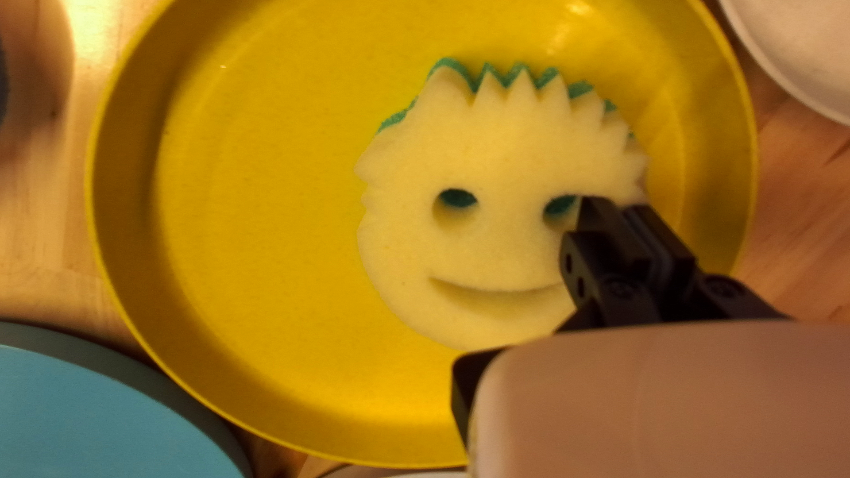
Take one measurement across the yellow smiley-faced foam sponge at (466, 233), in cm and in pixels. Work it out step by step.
True size ≈ 9.5 cm
Edge pixels: (407, 325), (564, 83)
Size in the image = √((564 - 407)² + (325 - 83)²) = 288 px
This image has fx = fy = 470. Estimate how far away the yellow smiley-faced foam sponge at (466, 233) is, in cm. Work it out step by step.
Distance from the camera = focal length · true size / size in the image = 470 · 9.5 / 288 = 15.5 cm
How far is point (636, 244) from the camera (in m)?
0.122
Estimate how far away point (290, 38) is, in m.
0.160
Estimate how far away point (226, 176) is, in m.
0.185
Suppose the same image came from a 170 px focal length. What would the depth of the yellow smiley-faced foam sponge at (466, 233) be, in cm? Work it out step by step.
Distance from the camera = focal length · true size / size in the image = 170 · 9.5 / 288 = 5.6 cm
